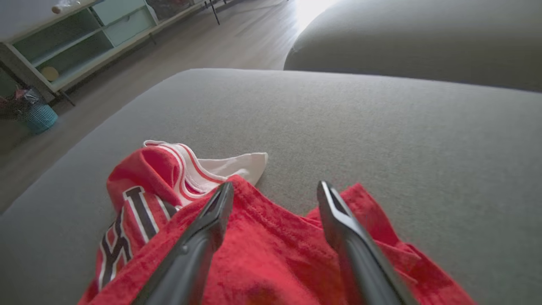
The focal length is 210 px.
How far away from the viewer does point (228, 261) sit? No need to be exact.
Around 11 cm.
Give me the direct distance from point (184, 223) to point (228, 261). No need to be exact.
Around 4 cm.
What's the range from the camera to point (324, 87)? No need to be exact.
Around 28 cm.
Please identify which of point (184, 223) and point (353, 253) is nearest the camera.
Point (353, 253).
How far is point (403, 167) from where the picture was taken? No need to be exact.
Around 17 cm.
